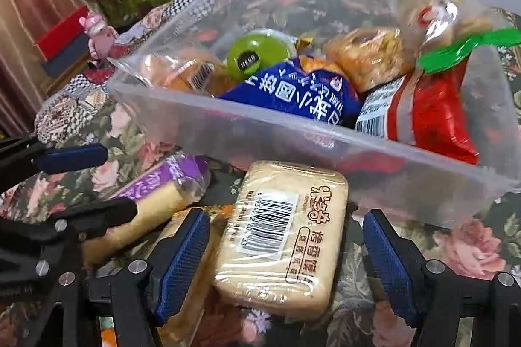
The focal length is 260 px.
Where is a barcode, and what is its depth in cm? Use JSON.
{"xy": [272, 213], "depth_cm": 12.3}
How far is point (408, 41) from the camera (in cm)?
14.2
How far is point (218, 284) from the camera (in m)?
0.103
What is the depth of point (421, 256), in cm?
7.7
